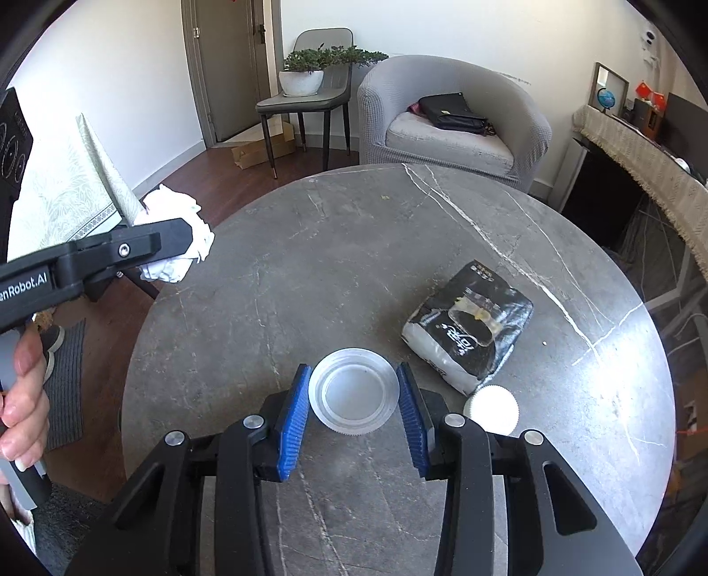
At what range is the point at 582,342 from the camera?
0.495ft

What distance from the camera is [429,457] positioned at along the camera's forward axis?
0.213ft

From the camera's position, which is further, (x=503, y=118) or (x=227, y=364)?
(x=503, y=118)

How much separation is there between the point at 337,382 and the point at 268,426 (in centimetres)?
3.9

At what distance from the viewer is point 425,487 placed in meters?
0.106

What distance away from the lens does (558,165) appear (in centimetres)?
108.5

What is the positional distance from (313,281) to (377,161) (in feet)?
2.978

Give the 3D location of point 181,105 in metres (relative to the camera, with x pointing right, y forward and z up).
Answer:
(-1.308, 1.358, 1.475)

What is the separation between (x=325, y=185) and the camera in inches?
10.52

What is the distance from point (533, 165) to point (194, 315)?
1.045 metres

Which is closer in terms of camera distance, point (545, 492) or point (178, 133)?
point (545, 492)

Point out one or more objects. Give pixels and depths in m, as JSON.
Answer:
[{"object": "translucent round lid", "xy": [354, 390], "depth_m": 0.108}, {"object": "round grey stone-look desk", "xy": [354, 266], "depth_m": 0.195}, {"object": "white ridged cap", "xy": [491, 410], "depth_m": 0.120}, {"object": "black-and-white plastic packet", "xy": [469, 324], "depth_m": 0.134}]

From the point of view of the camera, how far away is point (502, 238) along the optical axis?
0.718 ft

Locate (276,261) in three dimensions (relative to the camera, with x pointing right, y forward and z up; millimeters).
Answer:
(-58, 199, 28)

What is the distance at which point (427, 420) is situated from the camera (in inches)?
3.02

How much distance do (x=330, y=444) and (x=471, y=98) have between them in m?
1.429

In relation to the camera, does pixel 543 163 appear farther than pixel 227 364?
Yes

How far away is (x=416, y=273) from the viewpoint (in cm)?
19.1
